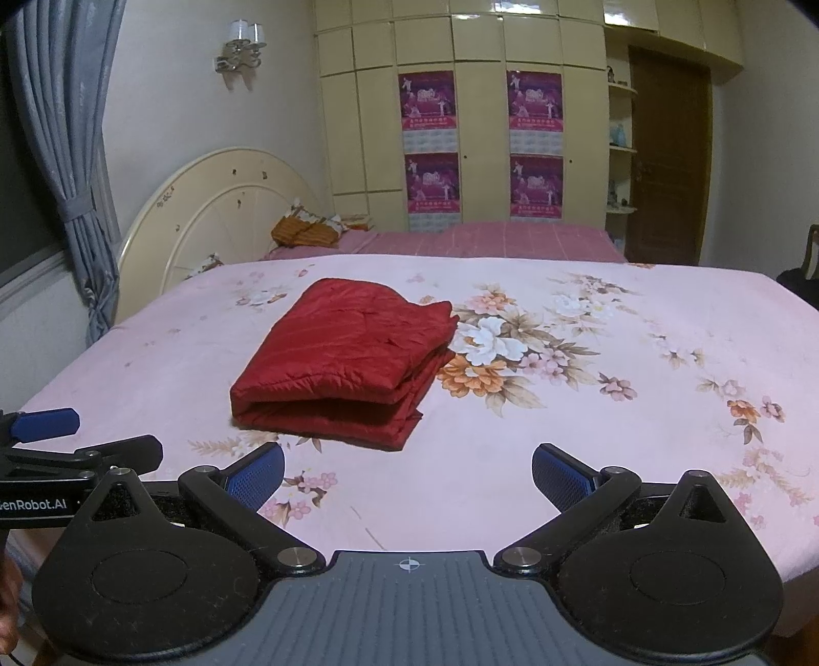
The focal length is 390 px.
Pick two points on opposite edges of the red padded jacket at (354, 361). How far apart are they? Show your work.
Real size ≈ 22.3 cm
Edge pixels: (259, 348), (435, 373)
Apparent size = √((435 − 259)² + (373 − 348)²) = 178 px
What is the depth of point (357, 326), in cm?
47.9
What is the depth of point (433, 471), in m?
0.349
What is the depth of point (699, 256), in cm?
255.3
